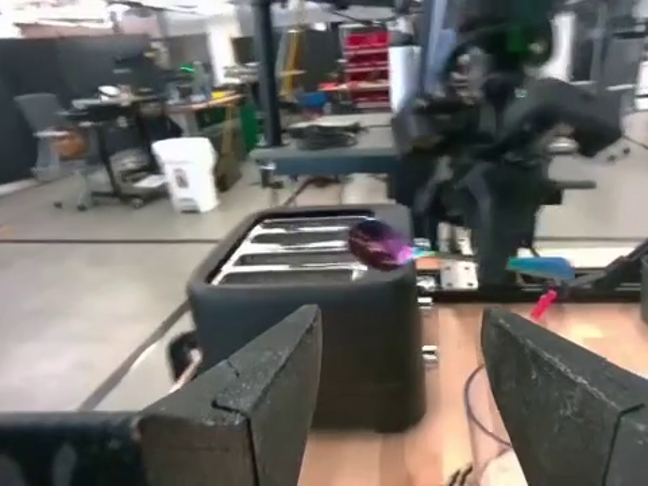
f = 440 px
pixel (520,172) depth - 0.3 meters
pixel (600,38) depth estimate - 4.4 meters
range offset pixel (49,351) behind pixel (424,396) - 1.7 meters
